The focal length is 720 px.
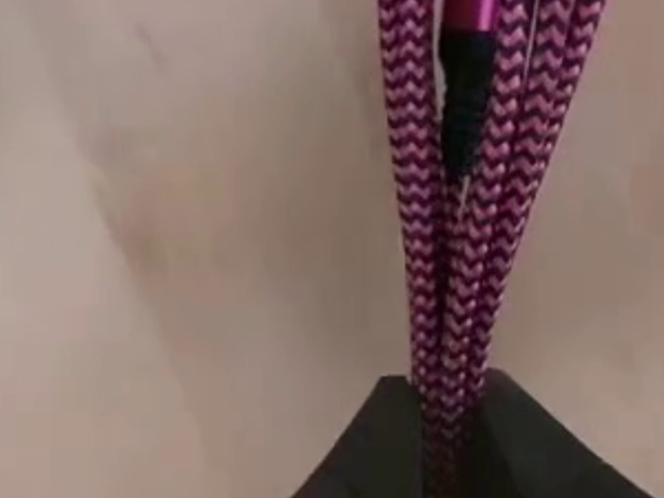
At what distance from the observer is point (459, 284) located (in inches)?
3.61

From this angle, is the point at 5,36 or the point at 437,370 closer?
the point at 437,370

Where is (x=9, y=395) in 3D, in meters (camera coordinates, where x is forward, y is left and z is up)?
(0.130, 0.058, -0.026)

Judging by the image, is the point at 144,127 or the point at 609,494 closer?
the point at 609,494

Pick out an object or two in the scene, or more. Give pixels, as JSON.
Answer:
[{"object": "magenta braided USB cable", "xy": [457, 147]}]

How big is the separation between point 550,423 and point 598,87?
54mm

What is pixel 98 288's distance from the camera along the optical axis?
0.124m

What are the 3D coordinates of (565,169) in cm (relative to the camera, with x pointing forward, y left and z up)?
(11.3, -3.7, 1.3)

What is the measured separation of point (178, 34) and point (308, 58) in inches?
0.81

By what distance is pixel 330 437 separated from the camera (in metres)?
0.126

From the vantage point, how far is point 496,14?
0.287 ft

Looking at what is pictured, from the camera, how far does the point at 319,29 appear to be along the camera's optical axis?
0.112 m

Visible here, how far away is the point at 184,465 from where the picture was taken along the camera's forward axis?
13.0 centimetres

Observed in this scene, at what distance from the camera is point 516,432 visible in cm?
8.1

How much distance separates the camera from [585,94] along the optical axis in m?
0.110

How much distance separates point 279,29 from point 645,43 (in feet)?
0.183

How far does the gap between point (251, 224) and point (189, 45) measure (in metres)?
0.029
